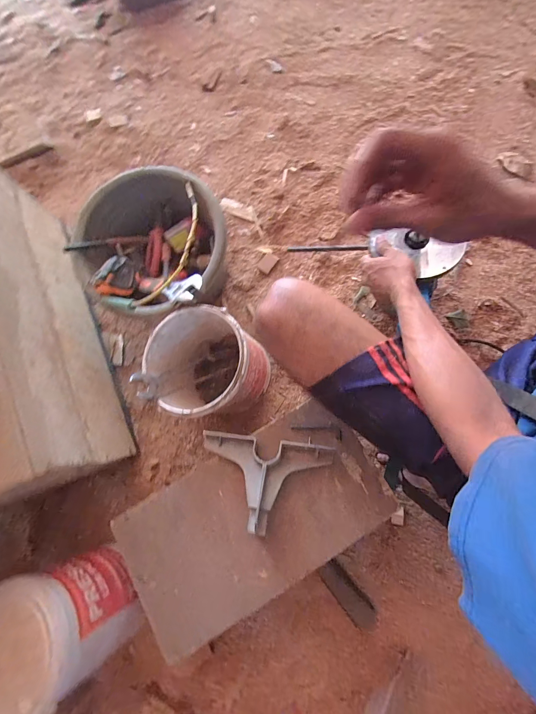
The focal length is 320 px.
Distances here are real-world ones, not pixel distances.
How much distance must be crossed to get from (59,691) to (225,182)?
971 millimetres

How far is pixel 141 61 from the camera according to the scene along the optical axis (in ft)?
3.097

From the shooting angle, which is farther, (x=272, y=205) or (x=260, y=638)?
(x=272, y=205)

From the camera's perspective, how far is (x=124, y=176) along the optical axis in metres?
0.596

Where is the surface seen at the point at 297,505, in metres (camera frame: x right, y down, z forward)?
(0.049, 0.236, 0.511)

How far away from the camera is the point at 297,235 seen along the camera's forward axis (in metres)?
0.742

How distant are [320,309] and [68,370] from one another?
46.5 cm

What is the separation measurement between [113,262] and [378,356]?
0.494 meters

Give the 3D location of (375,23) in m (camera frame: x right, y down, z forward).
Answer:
(0.306, -0.943, 0.853)

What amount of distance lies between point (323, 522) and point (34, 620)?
1.387 ft

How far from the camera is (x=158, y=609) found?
496mm

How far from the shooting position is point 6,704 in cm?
45.0

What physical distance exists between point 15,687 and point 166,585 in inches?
8.10

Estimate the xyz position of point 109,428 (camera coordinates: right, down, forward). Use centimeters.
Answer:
(-29.5, 13.2, 61.5)

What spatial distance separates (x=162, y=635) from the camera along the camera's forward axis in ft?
1.599

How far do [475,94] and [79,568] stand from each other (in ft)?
4.328

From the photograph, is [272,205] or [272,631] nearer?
[272,631]

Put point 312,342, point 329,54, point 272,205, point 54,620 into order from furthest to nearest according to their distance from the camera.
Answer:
1. point 329,54
2. point 272,205
3. point 54,620
4. point 312,342

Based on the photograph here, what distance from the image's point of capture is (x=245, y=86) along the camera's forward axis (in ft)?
2.798

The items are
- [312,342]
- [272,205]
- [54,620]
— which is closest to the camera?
[312,342]

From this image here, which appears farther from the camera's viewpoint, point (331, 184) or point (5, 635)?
point (331, 184)

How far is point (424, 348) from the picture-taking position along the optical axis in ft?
1.216

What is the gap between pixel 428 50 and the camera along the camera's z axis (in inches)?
31.69
